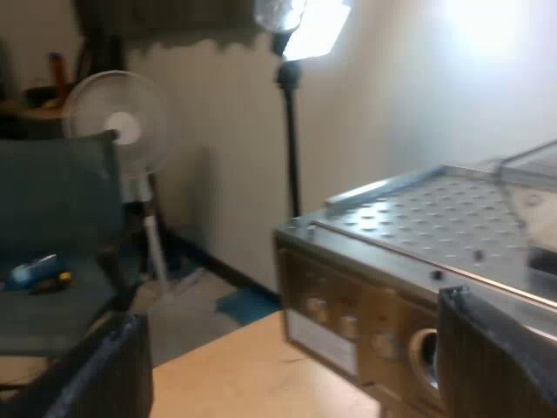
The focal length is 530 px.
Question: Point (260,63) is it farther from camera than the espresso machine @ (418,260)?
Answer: Yes

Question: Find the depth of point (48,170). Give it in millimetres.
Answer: Approx. 1621 mm

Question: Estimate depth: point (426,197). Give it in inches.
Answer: Approx. 17.1 in

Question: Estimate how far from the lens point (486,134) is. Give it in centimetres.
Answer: Approx. 127.7 cm

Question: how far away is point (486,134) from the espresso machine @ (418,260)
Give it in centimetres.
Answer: Approx. 106.7 cm

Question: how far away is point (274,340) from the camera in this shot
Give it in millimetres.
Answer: Approx. 834 mm

